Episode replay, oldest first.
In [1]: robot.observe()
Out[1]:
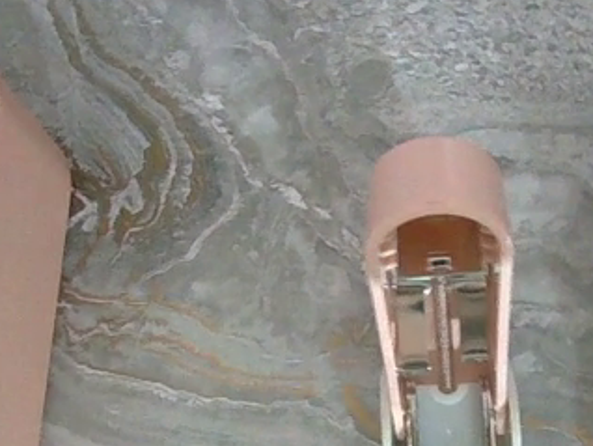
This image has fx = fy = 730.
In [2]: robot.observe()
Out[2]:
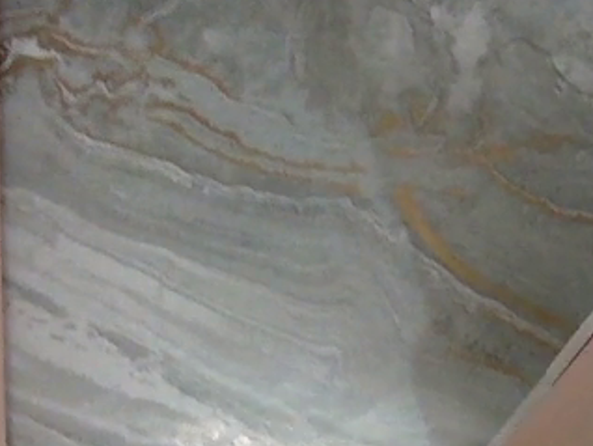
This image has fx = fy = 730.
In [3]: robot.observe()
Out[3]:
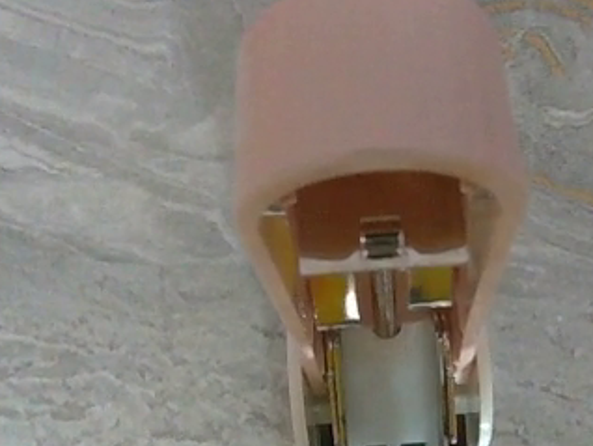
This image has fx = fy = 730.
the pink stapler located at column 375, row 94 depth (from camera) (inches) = 2.2
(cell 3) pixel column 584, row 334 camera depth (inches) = 4.6
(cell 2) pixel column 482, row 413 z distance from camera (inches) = 4.8
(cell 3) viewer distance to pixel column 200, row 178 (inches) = 4.7
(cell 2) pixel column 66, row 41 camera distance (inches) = 5.7
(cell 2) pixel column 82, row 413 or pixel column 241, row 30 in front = pixel column 241, row 30
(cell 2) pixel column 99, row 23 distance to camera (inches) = 5.6
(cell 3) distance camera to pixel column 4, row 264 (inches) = 4.9
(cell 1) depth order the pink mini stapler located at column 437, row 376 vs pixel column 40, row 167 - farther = pixel column 40, row 167
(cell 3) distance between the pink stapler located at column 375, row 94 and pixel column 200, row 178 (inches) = 2.6
